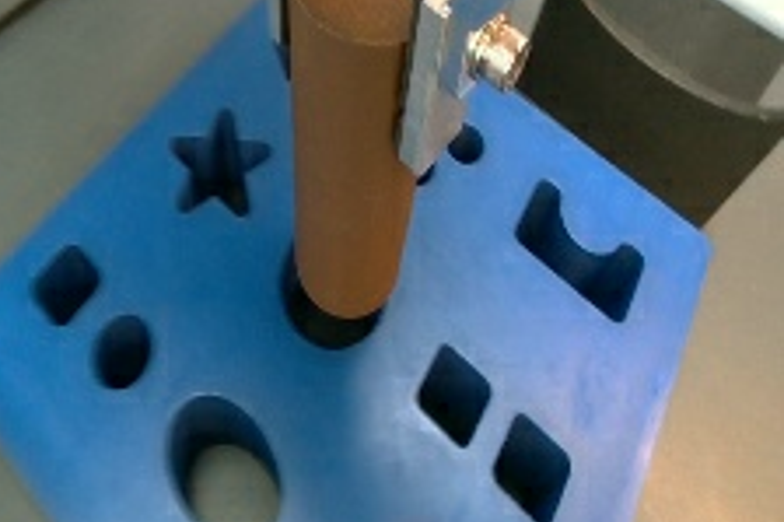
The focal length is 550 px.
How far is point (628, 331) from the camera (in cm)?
22.0
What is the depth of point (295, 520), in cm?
18.4
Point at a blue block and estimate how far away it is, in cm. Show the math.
Pixel: (484, 453)
Edge pixels: (16, 254), (642, 468)
Span in the image = √((642 − 16)² + (468 − 254)²) = 662 px
Actual span ≈ 24.7 cm
Distance from the camera = focal length × actual span / span in the image = 550 × 24.7 / 662 = 20.5 cm
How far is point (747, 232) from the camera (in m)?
0.30
